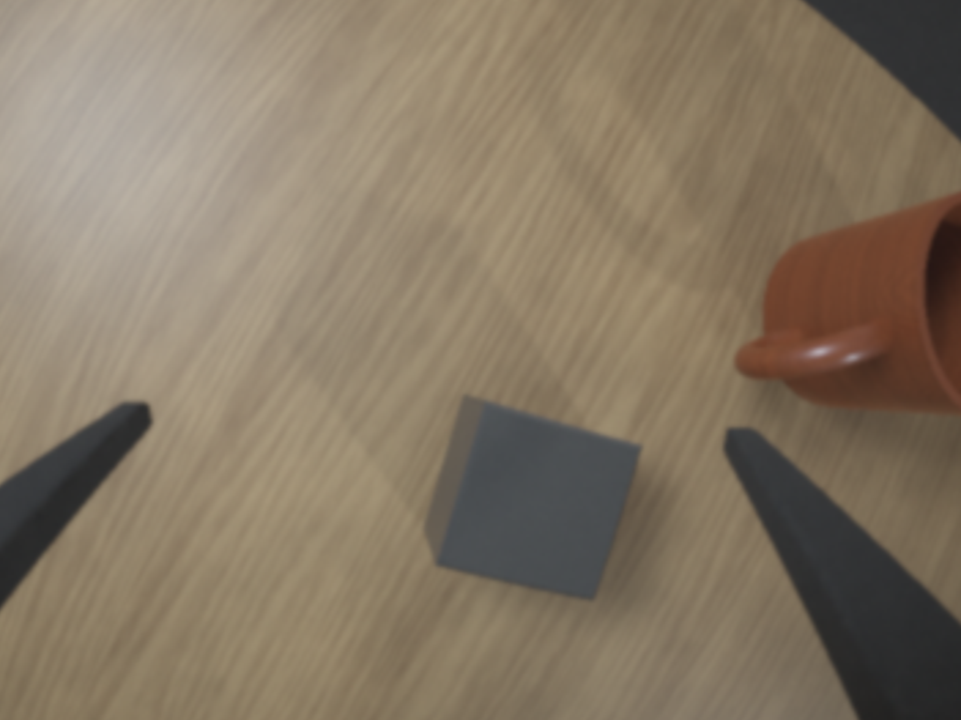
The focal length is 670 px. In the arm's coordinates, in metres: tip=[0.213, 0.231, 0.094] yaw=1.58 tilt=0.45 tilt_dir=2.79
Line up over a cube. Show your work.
Cube: at (529, 499)
Going straight down, the gripper lands at: (402, 402)
Error right in the image ≈ 0.032 m
Error up in the image ≈ -0.022 m
Image right, in the arm's axes = (cos(yaw), sin(yaw)) = (cos(1.58), sin(1.58)) = (-0.009, 1.000)
Image up, in the arm's axes = (-sin(yaw), cos(yaw)) = (-1.000, -0.009)
Move = error right × image right + error up × image up = 0.032 × (-0.009, 1.000) + (-0.022) × (-1.000, -0.009) = (0.022, 0.032) m
New position = tip + move = (0.213, 0.231) + (0.022, 0.032) = (0.235, 0.263) m
Length of the move = √(0.022² + 0.032²) = 0.039 m
Lined up before moving (within 0.02 m)? 0.039 ≥ 0.02, so no
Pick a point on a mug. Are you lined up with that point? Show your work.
Mug: at (885, 288)
Going straight down, the gripper lands at: (402, 402)
Error right in the image ≈ 0.131 m
Error up in the image ≈ 0.038 m
Image right, in the arm's axes = (cos(yaw), sin(yaw)) = (cos(1.58), sin(1.58)) = (-0.009, 1.000)
Image up, in the arm's axes = (-sin(yaw), cos(yaw)) = (-1.000, -0.009)
Move = error right × image right + error up × image up = 0.131 × (-0.009, 1.000) + 0.038 × (-1.000, -0.009) = (-0.039, 0.131) m
New position = tip + move = (0.213, 0.231) + (-0.039, 0.131) = (0.174, 0.362) m
Length of the move = √((-0.039)² + 0.131²) = 0.137 m
Lined up (within 0.02 m)? 0.137 ≥ 0.02, so no
